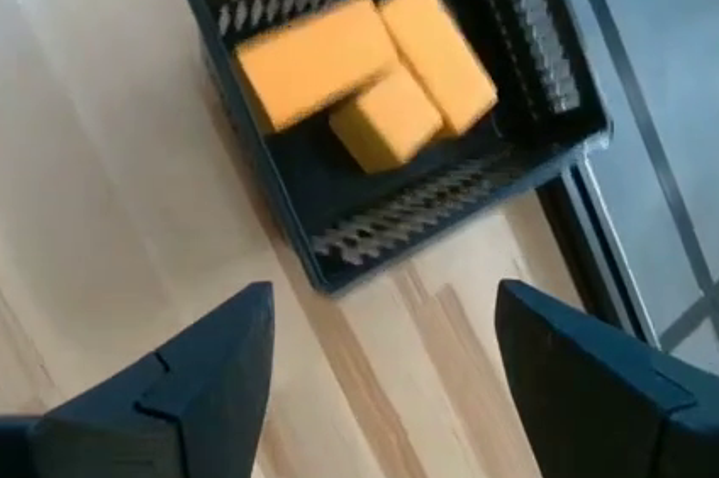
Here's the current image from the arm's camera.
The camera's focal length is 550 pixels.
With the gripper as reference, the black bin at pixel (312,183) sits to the left.
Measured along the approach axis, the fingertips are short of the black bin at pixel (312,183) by 12.6 centimeters.
